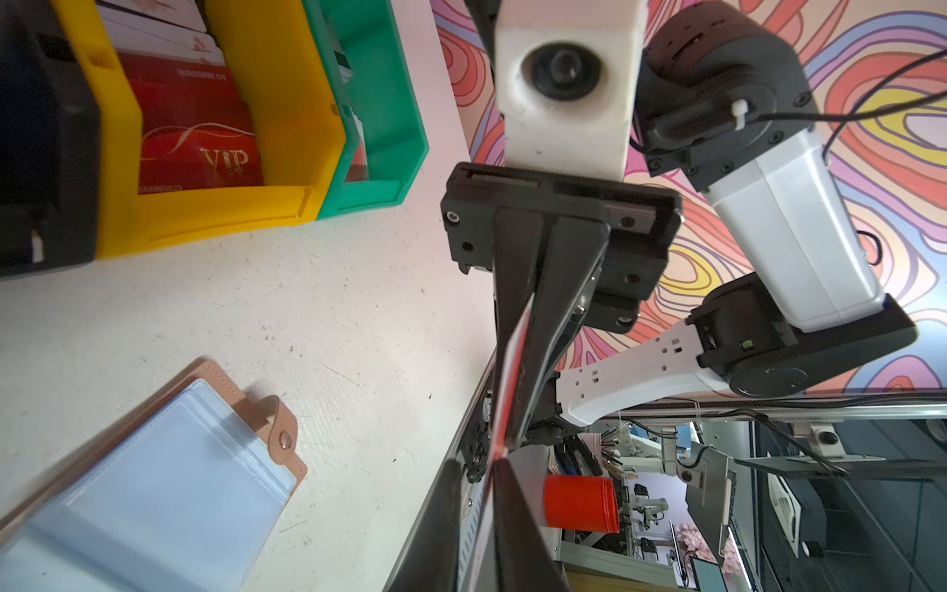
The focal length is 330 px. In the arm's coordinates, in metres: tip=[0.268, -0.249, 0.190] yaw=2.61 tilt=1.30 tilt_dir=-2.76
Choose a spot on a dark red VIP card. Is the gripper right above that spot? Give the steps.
Dark red VIP card: at (199, 148)
Spot straight below the gripper: (146, 469)
Offset right in the image ≈ -0.028 m (measured parallel to the ground, though from here the point appears right of the landing spot)
Offset up in the image ≈ 0.160 m
Image right, in the arm's axes = (cos(yaw), sin(yaw)) = (cos(2.61), sin(2.61)) = (-0.862, 0.507)
Image up, in the arm's axes = (-sin(yaw), cos(yaw)) = (-0.507, -0.862)
Move = offset right × image right + offset up × image up = -0.028 × (-0.862, 0.507) + 0.160 × (-0.507, -0.862) = (-0.057, -0.152) m
New position = tip + move = (0.268, -0.249) + (-0.057, -0.152) = (0.211, -0.401) m
Length of the move = √((-0.057)² + (-0.152)²) = 0.162 m
Lined up (within 0.02 m)? 0.162 ≥ 0.02, so no
